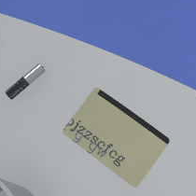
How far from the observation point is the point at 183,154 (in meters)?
0.250

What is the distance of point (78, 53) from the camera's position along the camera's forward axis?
283 millimetres

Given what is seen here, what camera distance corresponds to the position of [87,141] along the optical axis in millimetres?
257

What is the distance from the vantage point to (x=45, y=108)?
26.9cm

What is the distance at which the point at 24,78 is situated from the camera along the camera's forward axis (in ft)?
0.877
